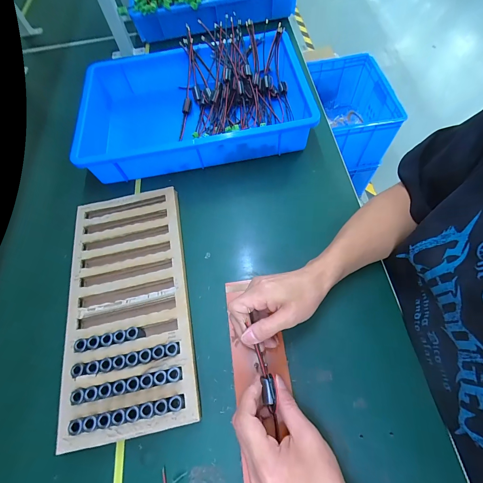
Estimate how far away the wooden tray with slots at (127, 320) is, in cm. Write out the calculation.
Endpoints: (103, 201), (128, 438)
True size: about 36.2 cm
Apparent size = sqrt((128 - 103)^2 + (438 - 201)^2) = 238 px
Focal length: about 270 px
Distance = focal length * true size / apparent size = 270 * 36.2 / 238 = 41.1 cm
